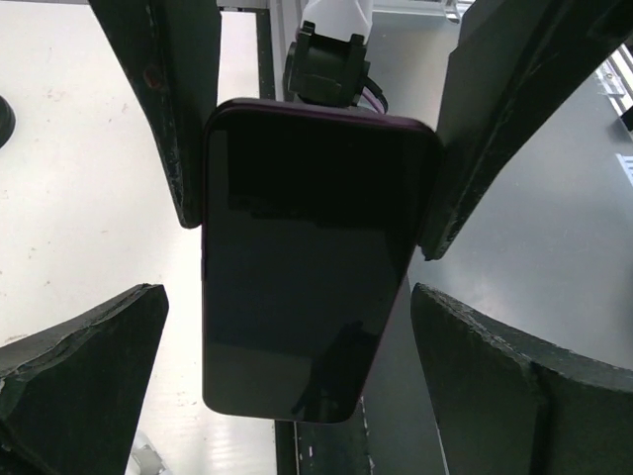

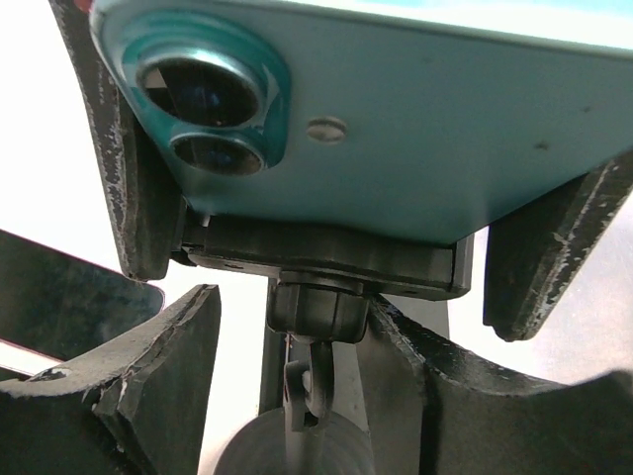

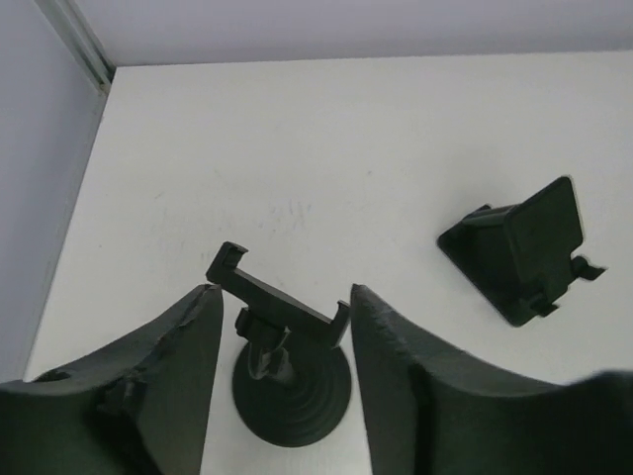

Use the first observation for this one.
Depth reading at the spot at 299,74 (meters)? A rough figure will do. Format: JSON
{"result_m": 0.43}
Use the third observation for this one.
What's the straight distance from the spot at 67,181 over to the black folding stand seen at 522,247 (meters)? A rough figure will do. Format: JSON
{"result_m": 0.56}
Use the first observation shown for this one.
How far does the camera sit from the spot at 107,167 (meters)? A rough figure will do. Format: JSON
{"result_m": 0.47}
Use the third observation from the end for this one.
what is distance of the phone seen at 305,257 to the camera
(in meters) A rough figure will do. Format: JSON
{"result_m": 0.15}
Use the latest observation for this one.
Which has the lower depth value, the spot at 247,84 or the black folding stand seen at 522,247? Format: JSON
{"result": "black folding stand seen at 522,247"}
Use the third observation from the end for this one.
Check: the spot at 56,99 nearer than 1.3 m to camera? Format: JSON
{"result": true}
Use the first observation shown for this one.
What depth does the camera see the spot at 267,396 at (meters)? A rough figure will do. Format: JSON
{"result_m": 0.17}
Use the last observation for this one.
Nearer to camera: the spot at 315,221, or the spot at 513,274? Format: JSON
{"result": "spot at 513,274"}
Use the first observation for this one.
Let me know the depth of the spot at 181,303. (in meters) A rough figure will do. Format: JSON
{"result_m": 0.41}
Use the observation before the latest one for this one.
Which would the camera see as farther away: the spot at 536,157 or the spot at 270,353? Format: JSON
{"result": "spot at 270,353"}
